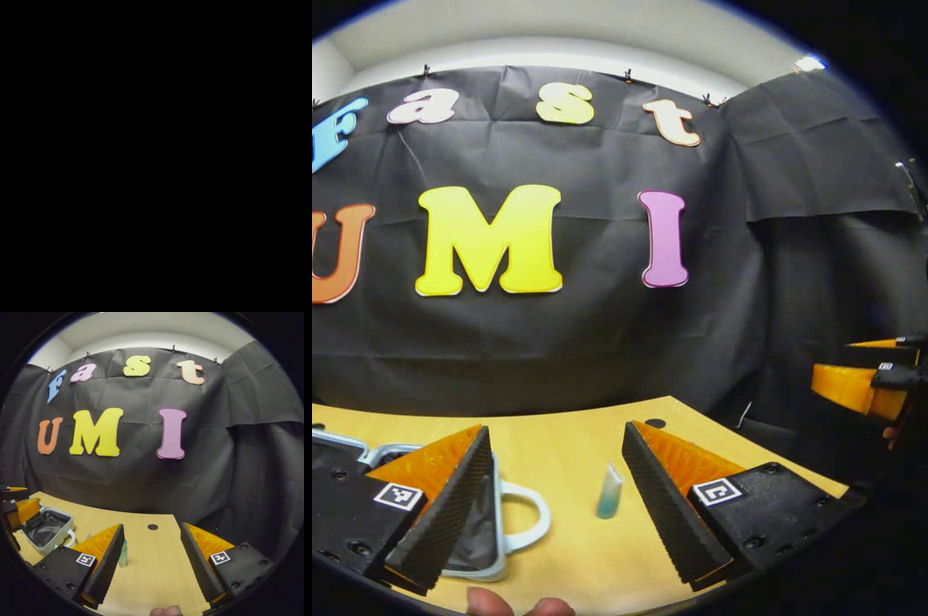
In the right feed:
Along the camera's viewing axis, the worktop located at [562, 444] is 49.4 cm out.
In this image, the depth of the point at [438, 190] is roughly 48.9 cm.
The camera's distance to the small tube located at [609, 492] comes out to 29.3 cm.
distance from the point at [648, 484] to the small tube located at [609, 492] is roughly 28.8 cm
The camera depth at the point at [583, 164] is 64.0 cm.
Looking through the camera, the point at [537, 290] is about 60.8 cm away.
